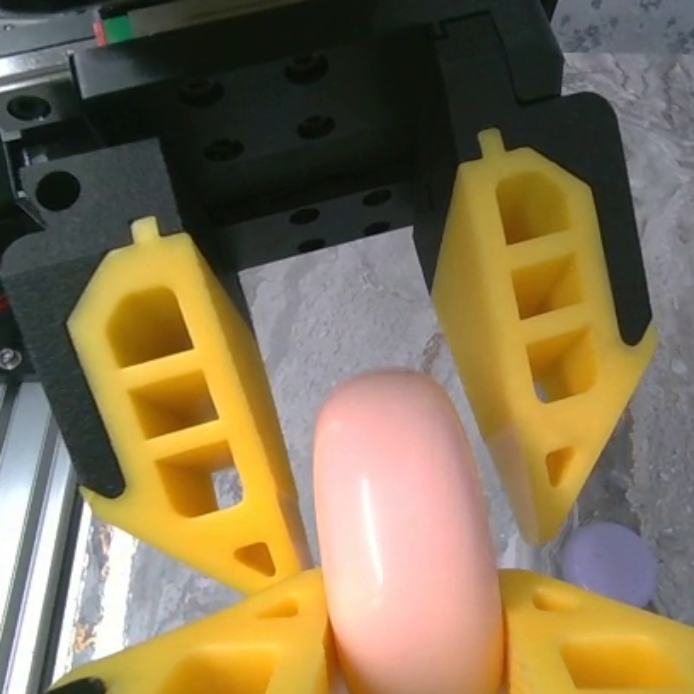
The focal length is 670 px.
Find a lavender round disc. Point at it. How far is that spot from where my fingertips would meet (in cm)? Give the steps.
Where the fingertips would meet: pixel (419, 604), depth ≈ 9.3 cm
Lavender round disc: pixel (608, 560), depth ≈ 34.7 cm
Forward = object depth - fingertip depth = 34.7 - 9.3 = 25.4 cm
Right of the fingertips ≈ 10.2 cm
Down from the fingertips ≈ 7.3 cm
Straight-line distance = √(forward² + right² + down²) = √(25.4² + 10.2² + 7.3²) = 28.3 cm
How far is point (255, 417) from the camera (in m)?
0.101
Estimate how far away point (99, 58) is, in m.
0.102
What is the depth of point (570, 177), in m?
0.106
